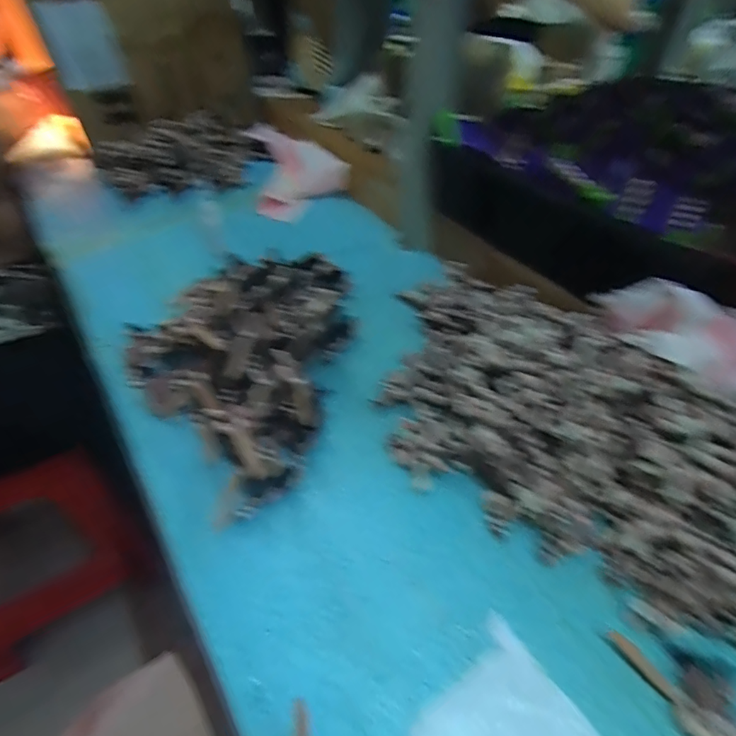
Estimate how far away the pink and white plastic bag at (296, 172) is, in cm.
77.6
